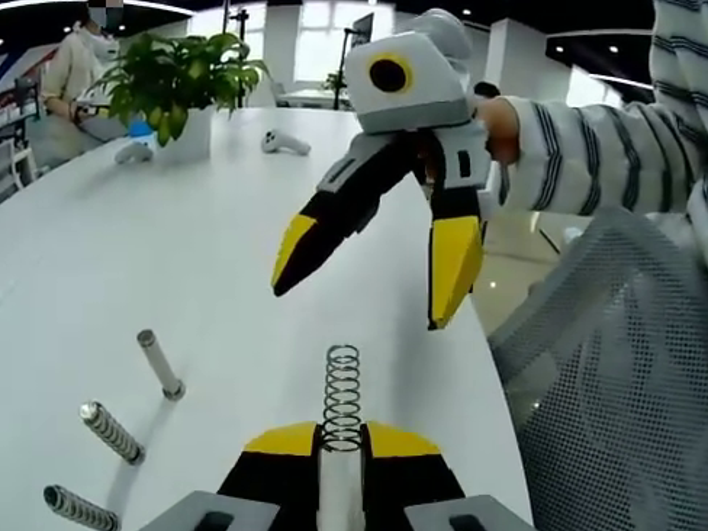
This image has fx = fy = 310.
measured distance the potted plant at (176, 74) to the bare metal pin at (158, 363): 58.0cm.
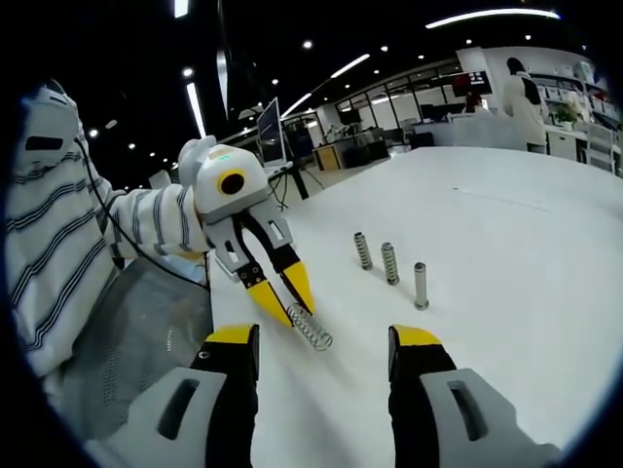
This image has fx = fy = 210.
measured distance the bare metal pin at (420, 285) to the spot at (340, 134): 547.6cm.
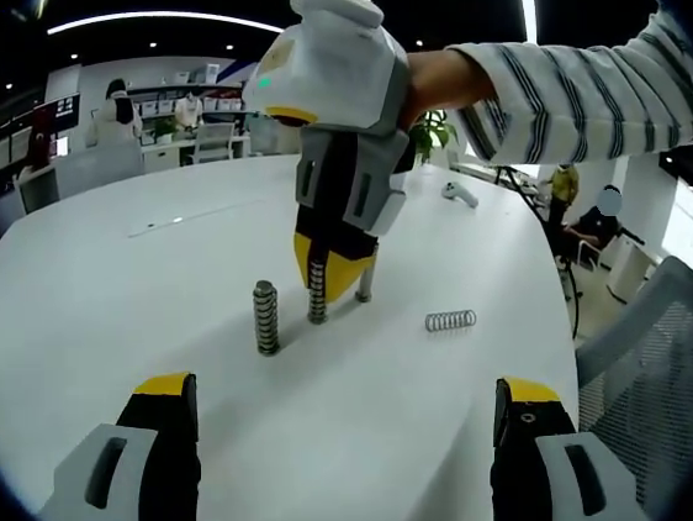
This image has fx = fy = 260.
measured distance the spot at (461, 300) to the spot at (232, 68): 648.3cm.
